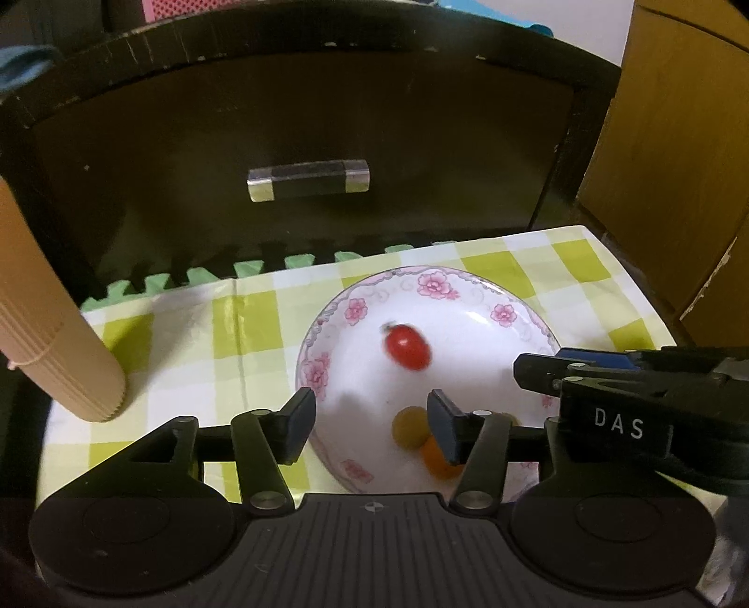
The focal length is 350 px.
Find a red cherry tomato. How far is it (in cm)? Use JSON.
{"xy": [407, 345], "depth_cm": 24.0}
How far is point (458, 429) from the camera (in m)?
0.110
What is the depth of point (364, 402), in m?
0.223
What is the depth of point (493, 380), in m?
0.239
